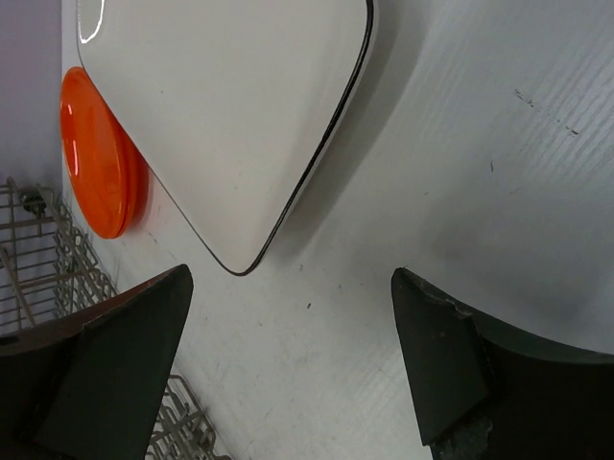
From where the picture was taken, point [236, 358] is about twenty-eight centimetres away.
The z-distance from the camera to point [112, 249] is forty-one centimetres.
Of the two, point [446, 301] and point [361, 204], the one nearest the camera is point [446, 301].
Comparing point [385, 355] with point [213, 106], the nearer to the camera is point [385, 355].
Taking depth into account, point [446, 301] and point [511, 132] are six centimetres apart.
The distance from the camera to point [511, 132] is thirteen centimetres.
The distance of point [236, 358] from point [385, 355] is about fourteen centimetres.
